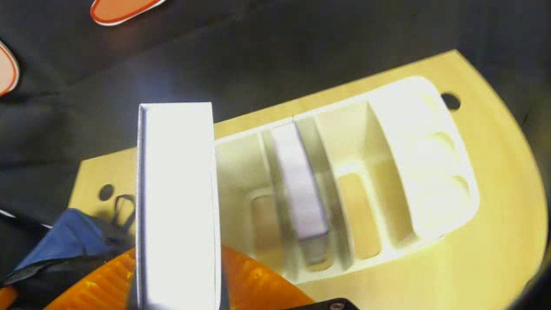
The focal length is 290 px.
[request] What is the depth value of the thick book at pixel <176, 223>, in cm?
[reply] 9.9 centimeters.
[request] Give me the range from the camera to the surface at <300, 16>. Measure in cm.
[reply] 41.0 centimeters.
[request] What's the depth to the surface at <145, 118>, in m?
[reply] 0.103 meters.
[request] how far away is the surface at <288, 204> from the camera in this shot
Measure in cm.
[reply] 30.2 centimeters.
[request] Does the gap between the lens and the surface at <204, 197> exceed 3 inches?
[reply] Yep.
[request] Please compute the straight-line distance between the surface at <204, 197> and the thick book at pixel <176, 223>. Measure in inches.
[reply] 0.6 inches.
